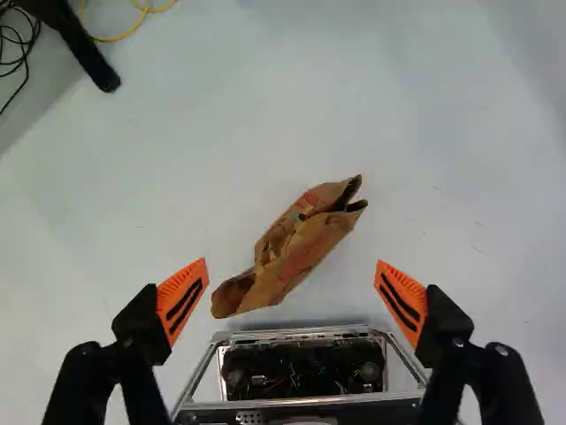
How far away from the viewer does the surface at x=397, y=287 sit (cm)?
14.5 centimetres
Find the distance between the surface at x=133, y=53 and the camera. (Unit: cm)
66.6 centimetres
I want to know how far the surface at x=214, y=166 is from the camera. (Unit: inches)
27.4 inches
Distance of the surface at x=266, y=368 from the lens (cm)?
60.3 centimetres
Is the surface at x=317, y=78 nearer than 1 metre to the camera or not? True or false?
true
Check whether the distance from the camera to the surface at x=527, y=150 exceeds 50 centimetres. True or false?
true
